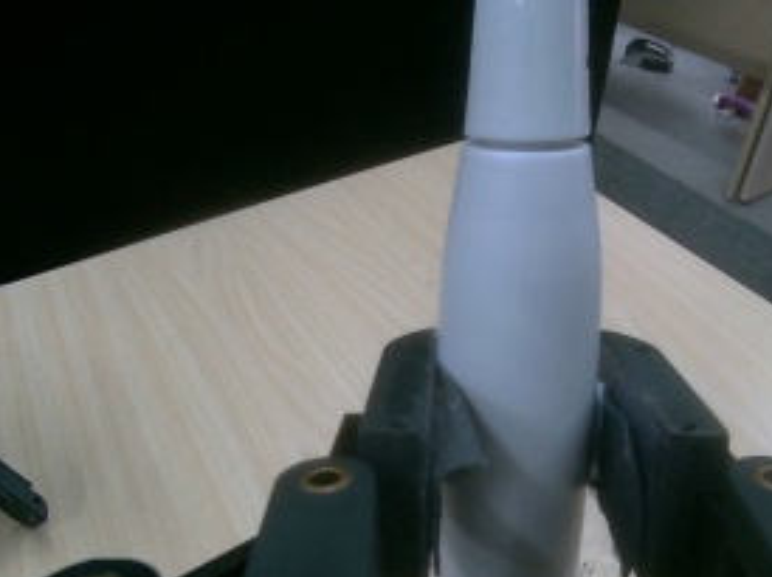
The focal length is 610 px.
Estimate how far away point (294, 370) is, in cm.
42.6
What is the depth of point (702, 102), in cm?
219.9
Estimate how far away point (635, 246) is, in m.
0.530
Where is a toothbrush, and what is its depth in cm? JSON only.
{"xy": [519, 282], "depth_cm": 8.3}
